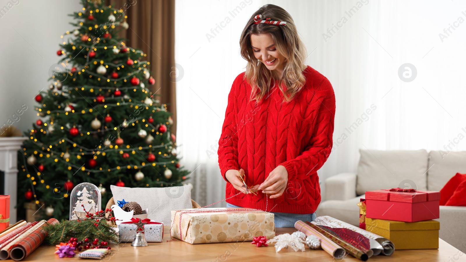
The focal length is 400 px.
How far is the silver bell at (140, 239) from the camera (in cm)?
121.8
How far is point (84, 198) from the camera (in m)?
1.541
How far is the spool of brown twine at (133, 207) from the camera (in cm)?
142.0
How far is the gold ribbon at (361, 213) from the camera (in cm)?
136.7
